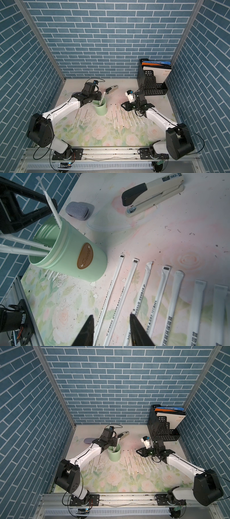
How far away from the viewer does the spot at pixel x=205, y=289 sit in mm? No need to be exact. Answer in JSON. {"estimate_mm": 181}
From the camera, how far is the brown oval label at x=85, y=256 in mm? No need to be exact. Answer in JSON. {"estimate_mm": 213}
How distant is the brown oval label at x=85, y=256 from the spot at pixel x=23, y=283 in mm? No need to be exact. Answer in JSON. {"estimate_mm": 542}
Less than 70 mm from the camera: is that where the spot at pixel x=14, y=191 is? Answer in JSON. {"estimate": false}
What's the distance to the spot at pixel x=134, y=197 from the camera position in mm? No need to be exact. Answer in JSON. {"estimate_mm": 265}
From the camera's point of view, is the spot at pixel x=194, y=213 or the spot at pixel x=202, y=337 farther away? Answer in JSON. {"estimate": "spot at pixel x=194, y=213"}
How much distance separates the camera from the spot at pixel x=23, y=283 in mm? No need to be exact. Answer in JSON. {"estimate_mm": 499}
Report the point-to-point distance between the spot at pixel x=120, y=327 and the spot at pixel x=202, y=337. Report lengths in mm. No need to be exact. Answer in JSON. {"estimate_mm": 142}
